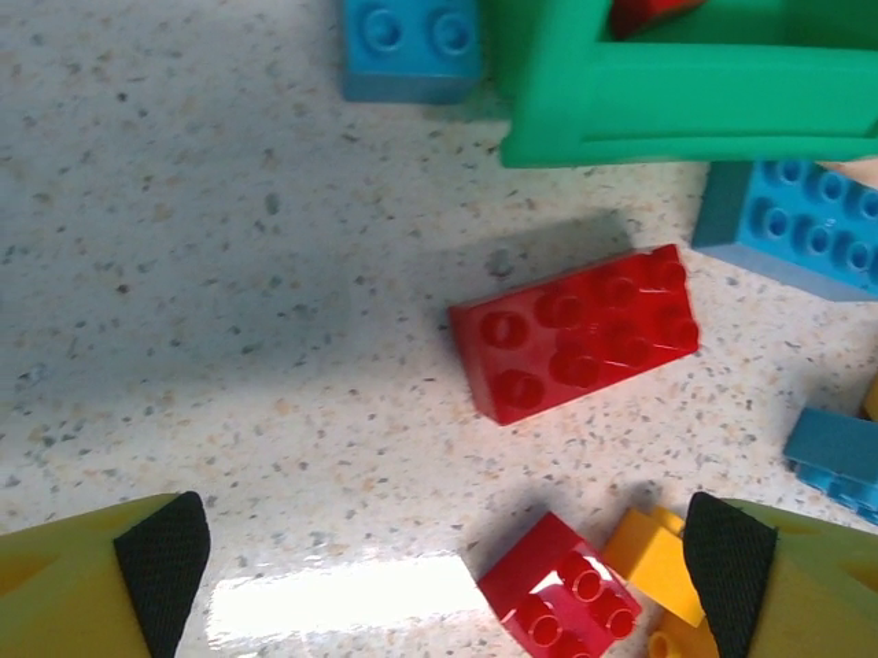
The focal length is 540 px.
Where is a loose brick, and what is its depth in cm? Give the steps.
Location: (576, 331)
Opposite edges: (465, 370), (689, 303)
Span in the image = √((689 - 465)² + (370 - 303)²) = 234 px
Actual span ≈ 6.4 cm
Depth = focal length × actual span / span in the image = 540 × 6.4 / 234 = 14.8 cm
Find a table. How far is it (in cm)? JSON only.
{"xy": [207, 274], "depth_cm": 13.3}
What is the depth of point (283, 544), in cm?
14.1
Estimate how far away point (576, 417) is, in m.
0.16
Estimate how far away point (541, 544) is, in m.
0.15
